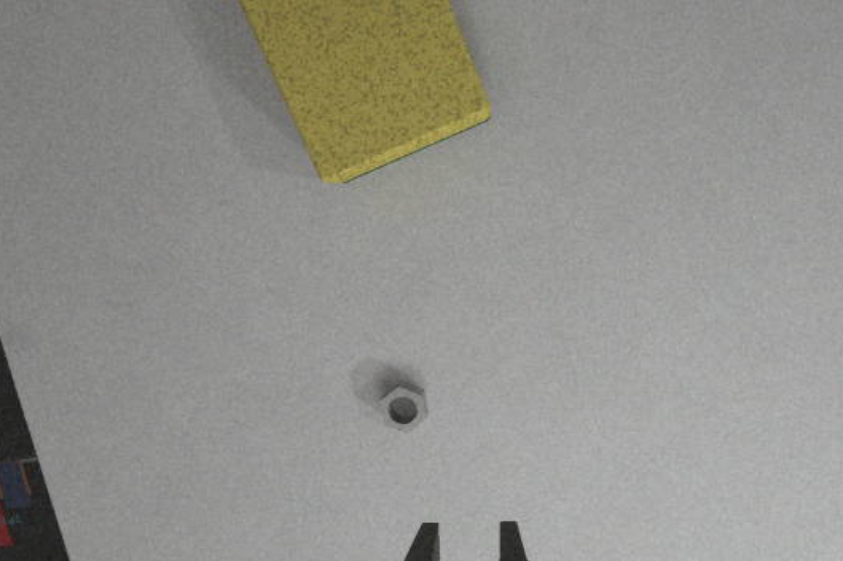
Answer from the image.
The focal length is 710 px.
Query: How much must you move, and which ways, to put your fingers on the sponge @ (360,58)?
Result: 4.5 cm to the left, 13.6 cm up and 11.7 cm forward.
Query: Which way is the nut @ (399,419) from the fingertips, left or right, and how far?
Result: 3.9 cm to the left.
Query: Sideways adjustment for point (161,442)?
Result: 15.1 cm to the left.
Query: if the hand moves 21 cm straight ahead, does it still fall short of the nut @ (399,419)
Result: No.
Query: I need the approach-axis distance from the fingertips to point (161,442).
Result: Roughly 15.1 cm.
